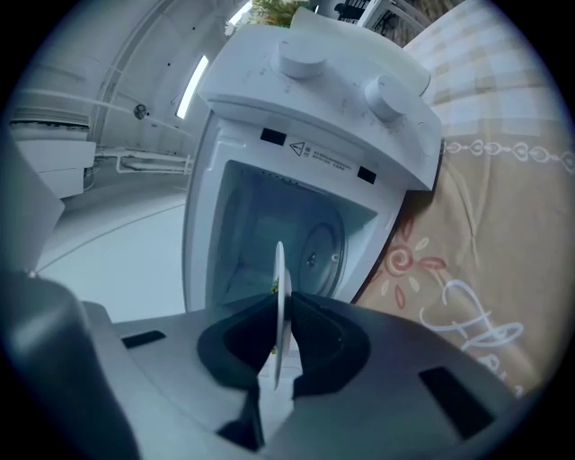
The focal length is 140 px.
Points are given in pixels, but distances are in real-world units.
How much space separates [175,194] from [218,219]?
252.1 centimetres

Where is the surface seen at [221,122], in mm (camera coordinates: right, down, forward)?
(-56, -90, 91)

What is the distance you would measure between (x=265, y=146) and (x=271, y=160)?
0.49 inches

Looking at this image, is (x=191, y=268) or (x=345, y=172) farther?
(x=191, y=268)

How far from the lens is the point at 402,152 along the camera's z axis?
86 mm

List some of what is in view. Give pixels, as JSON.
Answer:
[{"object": "plate", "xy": [282, 296]}, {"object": "control knobs", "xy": [304, 56]}]

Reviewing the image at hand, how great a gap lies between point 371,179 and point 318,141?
2.46 inches

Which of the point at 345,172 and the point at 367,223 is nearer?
the point at 345,172

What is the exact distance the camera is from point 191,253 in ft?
0.419

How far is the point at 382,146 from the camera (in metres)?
0.087

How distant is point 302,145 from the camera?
103 mm

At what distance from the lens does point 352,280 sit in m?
0.154

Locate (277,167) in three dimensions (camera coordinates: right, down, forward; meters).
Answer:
(-0.009, -0.052, 0.109)

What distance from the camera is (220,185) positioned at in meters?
0.115

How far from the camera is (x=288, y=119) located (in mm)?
89

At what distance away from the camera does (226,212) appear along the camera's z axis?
0.167 m

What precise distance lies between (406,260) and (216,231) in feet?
0.707

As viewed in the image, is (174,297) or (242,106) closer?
(242,106)
